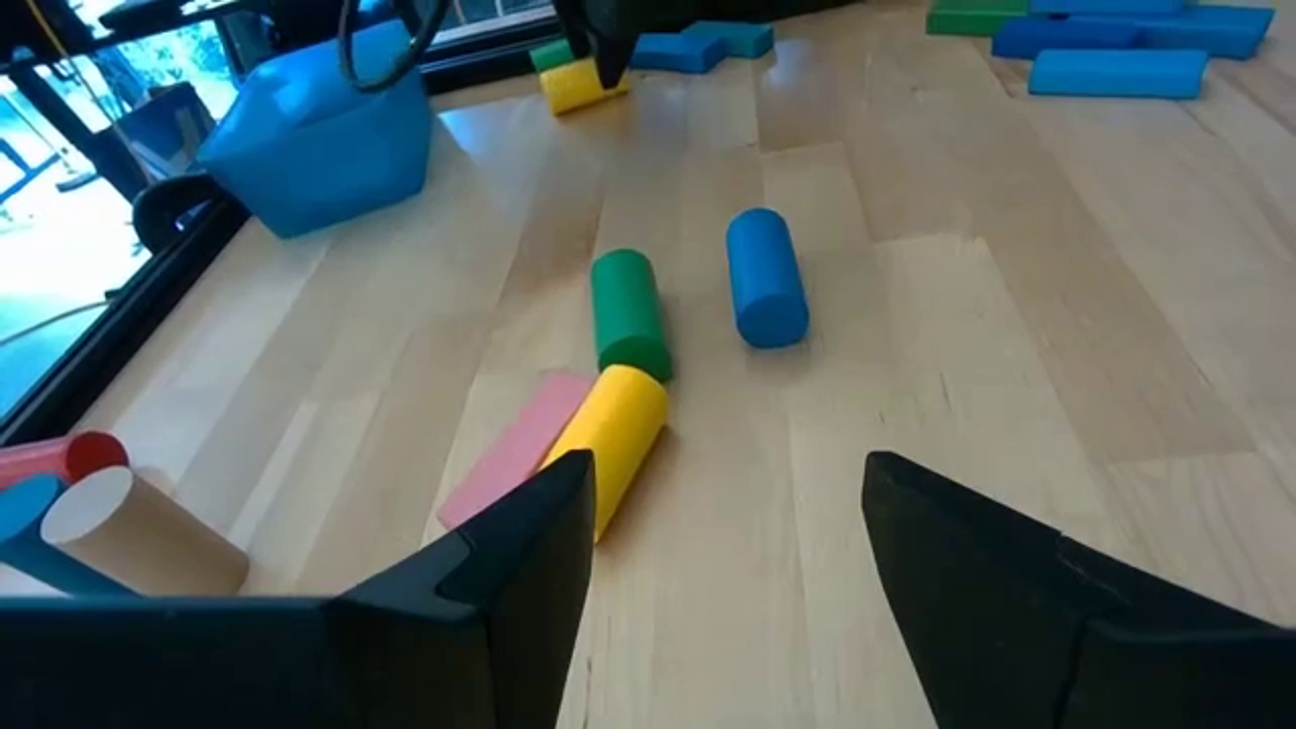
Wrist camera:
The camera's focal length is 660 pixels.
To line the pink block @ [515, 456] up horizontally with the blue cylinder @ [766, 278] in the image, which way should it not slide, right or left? left
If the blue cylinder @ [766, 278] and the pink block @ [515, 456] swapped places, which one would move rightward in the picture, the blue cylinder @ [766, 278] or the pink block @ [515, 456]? the pink block
